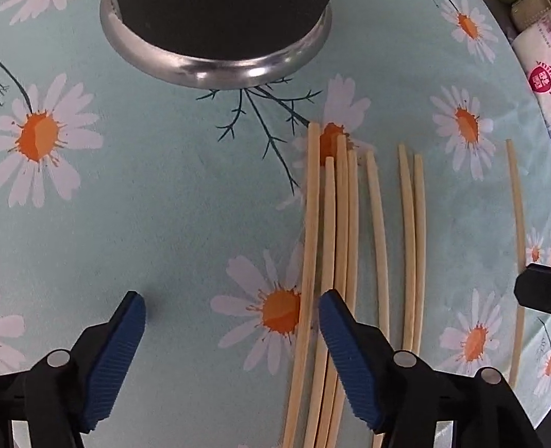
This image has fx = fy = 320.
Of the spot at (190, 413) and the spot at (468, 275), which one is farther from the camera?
The spot at (468, 275)
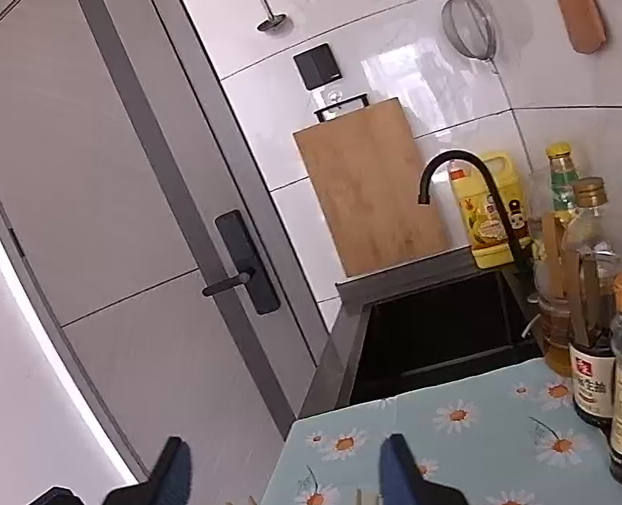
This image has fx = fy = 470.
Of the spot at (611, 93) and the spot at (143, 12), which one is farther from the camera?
The spot at (143, 12)
